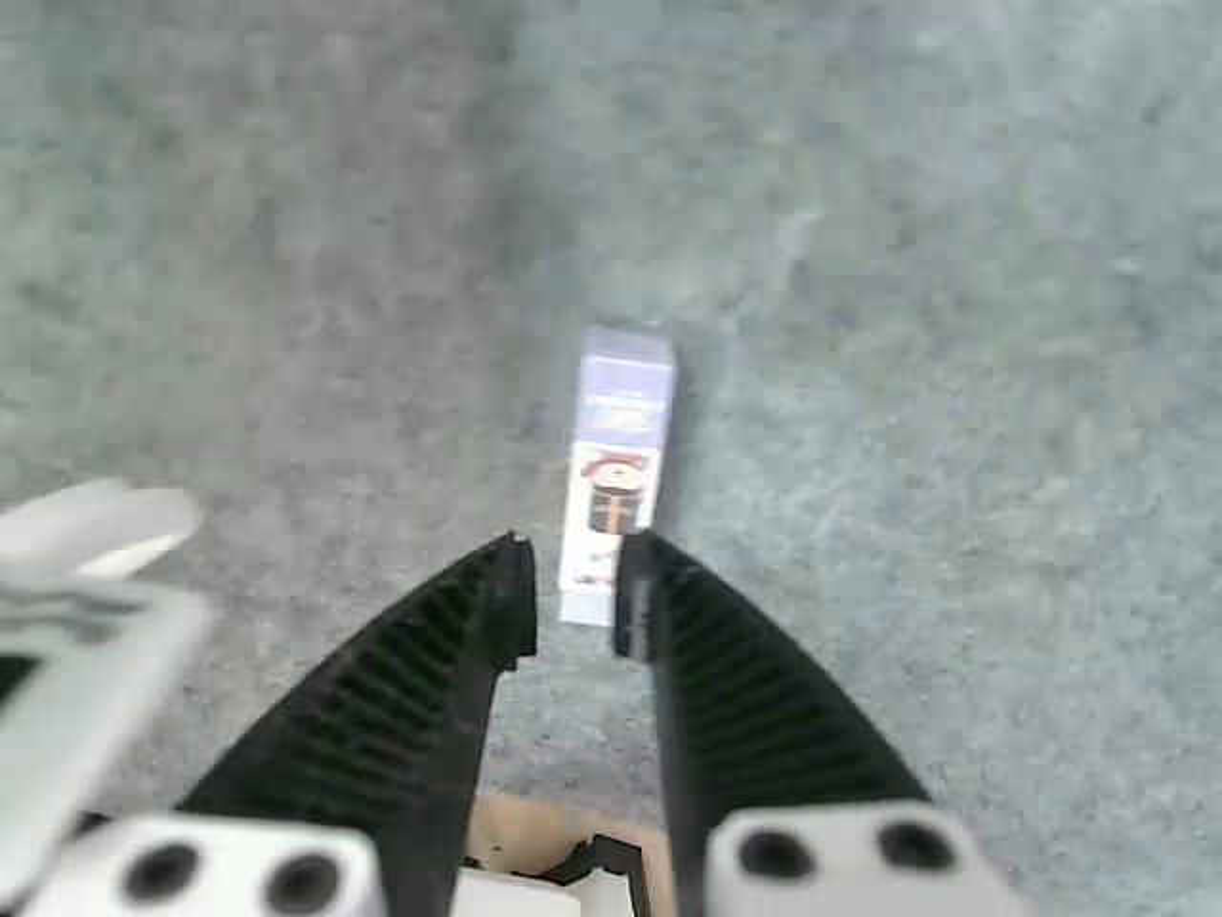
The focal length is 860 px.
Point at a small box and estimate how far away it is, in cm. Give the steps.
Location: (621, 449)
Opposite edges: (569, 473), (660, 483)
Apparent size = √((660 − 569)² + (483 − 473)²) = 92 px
Real size ≈ 1.7 cm
Distance = focal length × real size ÷ apparent size = 860 × 1.7 ÷ 92 = 15.9 cm
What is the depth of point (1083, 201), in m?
0.145
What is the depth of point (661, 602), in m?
0.118
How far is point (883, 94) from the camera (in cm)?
13.9
